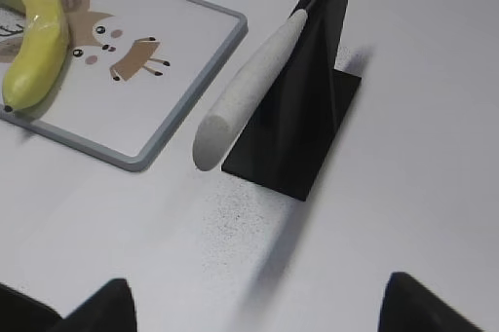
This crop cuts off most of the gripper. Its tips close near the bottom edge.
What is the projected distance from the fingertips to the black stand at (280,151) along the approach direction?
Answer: The along-axis distance from the fingertips to the black stand at (280,151) works out to 25.6 cm.
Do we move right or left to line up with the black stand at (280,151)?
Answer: To reach the black stand at (280,151), the hand has to go right.
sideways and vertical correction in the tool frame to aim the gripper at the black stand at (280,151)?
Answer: Aligning the claw with the black stand at (280,151) in the end effector's frame takes 1.9 cm to the right and 3.4 cm down.
